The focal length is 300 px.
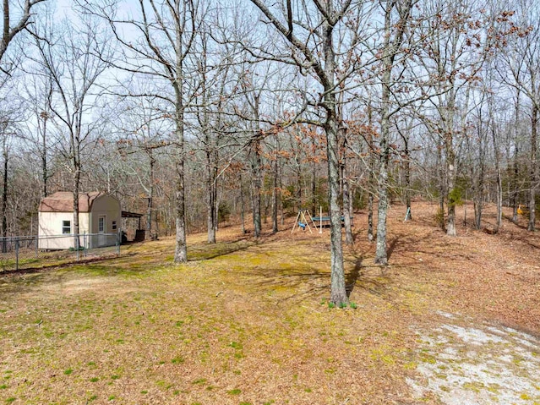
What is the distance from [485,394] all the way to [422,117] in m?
6.60

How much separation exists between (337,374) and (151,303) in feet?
14.1

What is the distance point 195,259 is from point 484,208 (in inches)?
1051

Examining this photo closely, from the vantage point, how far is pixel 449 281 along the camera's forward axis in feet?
27.5

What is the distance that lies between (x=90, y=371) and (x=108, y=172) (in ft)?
72.7

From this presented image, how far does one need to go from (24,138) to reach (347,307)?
74.3 feet

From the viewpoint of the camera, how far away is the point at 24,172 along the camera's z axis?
26.4 m

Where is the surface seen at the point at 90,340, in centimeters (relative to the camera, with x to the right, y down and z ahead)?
(-281, 216, 469)

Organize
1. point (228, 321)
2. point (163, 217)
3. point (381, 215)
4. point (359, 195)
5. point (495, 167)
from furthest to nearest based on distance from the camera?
point (163, 217) → point (359, 195) → point (495, 167) → point (381, 215) → point (228, 321)

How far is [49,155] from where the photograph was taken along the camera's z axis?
71.0ft

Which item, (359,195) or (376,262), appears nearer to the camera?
(376,262)

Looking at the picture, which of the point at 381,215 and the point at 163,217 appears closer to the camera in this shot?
the point at 381,215

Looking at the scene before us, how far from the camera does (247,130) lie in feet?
17.3

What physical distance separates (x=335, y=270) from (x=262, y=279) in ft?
9.93

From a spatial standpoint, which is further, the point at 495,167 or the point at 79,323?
the point at 495,167

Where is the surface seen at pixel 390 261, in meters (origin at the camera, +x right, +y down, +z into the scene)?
(4.25, 2.08, 10.52)

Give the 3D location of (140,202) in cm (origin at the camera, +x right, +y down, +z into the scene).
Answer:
(-1466, 0, 3396)

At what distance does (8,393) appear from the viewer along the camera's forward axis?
3361mm

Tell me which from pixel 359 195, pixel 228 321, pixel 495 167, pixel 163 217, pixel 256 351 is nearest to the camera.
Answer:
pixel 256 351

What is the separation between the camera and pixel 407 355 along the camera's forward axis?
4521mm

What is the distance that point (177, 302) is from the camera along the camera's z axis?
669 centimetres

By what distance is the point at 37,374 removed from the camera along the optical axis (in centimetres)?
375

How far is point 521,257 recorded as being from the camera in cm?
1089
